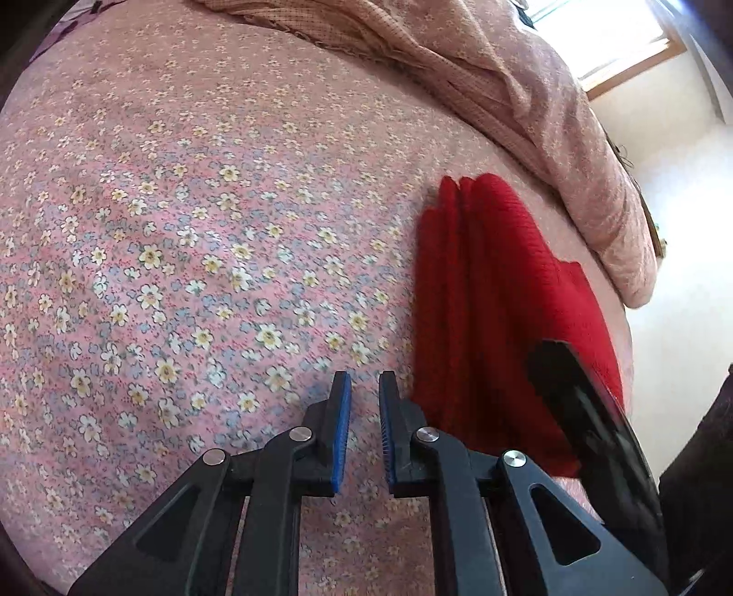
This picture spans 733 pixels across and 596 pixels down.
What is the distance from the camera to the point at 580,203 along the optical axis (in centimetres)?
34.7

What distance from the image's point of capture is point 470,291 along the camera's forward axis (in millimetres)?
153

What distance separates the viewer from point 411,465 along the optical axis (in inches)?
2.53

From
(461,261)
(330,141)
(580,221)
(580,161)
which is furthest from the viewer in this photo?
(580,221)

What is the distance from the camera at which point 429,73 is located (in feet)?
0.746

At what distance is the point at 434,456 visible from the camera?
6.3cm

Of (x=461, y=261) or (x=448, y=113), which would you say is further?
(x=448, y=113)

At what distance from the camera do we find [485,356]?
0.422 ft

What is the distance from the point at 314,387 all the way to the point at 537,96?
391mm

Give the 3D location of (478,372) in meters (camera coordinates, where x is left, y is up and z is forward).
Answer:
(-0.056, -0.033, 0.130)

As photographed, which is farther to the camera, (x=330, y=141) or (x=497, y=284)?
(x=330, y=141)

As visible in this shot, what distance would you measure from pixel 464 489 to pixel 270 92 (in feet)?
0.950

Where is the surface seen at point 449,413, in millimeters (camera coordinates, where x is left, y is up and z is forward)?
(-38, -49, 120)

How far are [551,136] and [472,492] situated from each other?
412 millimetres

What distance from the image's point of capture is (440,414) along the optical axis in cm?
12.3

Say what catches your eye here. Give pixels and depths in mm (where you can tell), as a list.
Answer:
- red knitted garment [495, 298]: 137 mm
- pink flowered bedsheet [183, 229]

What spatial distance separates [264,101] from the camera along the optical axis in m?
0.180

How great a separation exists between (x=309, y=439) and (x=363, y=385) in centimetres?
6.6
